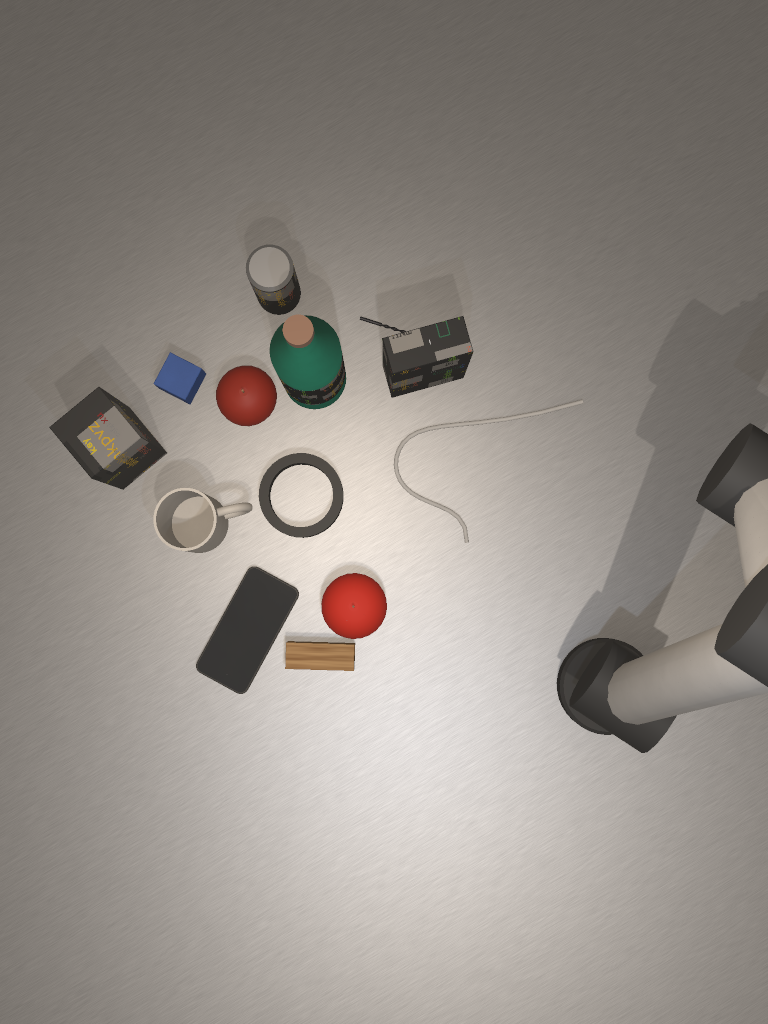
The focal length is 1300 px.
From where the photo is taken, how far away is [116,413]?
1.397m

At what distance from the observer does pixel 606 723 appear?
1374 millimetres

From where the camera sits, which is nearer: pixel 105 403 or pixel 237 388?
pixel 105 403

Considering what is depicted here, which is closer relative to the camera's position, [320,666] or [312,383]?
[312,383]

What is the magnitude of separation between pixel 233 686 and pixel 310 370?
0.412 metres

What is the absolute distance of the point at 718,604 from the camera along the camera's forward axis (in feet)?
5.103

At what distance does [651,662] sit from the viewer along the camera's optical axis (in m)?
1.229

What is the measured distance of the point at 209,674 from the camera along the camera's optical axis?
154.3 centimetres

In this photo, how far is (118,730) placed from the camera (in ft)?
5.079

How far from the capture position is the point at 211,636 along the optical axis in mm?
1547

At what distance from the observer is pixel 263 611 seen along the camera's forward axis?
5.076 feet

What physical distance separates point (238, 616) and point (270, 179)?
0.530m

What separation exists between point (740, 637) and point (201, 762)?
0.793 m

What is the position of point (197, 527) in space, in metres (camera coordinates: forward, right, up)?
(1.557, -0.223, -0.019)

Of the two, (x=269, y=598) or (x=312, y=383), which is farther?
(x=269, y=598)

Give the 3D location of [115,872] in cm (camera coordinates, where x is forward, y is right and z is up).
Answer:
(153.9, -31.7, -42.5)

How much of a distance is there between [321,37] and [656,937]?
1.152 meters
